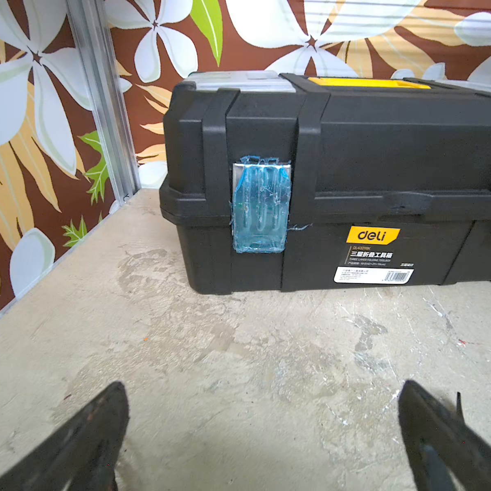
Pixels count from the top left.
pointing at the black plastic toolbox at <409, 161>: required horizontal and vertical move
Use cm.
11.8cm right; 4.1cm up
how far sideways is the white sticker at <349, 275> from the tool tip
Use cm.
8.8cm right
What is the forward (approach-axis) distance from the jaw tips to the black plastic toolbox at <409, 161> in cm?
16.8cm
Advance the TCP 13cm along its approach direction: would it remain short of the white sticker at <349, 275>?
yes
